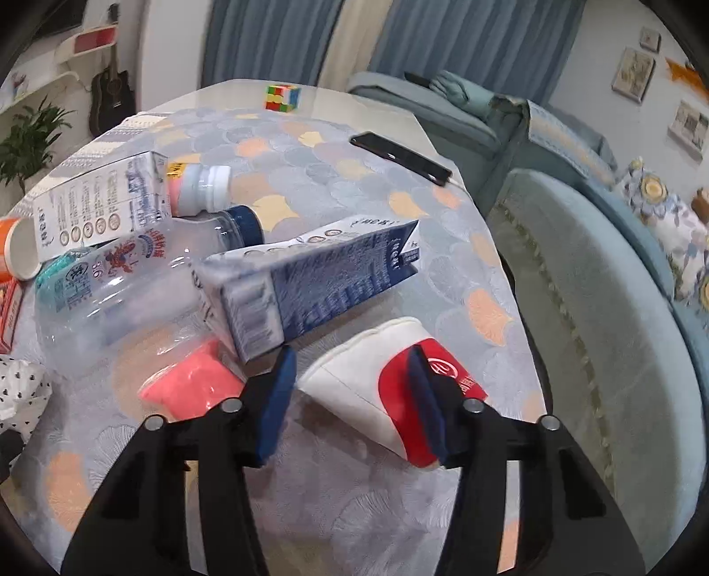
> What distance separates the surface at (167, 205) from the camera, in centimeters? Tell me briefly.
Seen from the camera, the surface at (167, 205) lies at a depth of 15.1 centimeters.
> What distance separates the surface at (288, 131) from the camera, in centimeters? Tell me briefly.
Seen from the camera, the surface at (288, 131) lies at a depth of 35.5 centimeters.
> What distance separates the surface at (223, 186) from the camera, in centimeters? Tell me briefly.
Seen from the camera, the surface at (223, 186) lies at a depth of 18.4 centimeters.
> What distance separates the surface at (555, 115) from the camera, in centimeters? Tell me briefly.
Seen from the camera, the surface at (555, 115) lies at a depth of 130.6 centimeters.
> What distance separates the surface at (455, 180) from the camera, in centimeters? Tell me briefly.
Seen from the camera, the surface at (455, 180) lies at a depth of 40.5 centimeters.
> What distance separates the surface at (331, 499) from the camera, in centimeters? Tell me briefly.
Seen from the camera, the surface at (331, 499) lies at a depth of 10.1 centimeters.
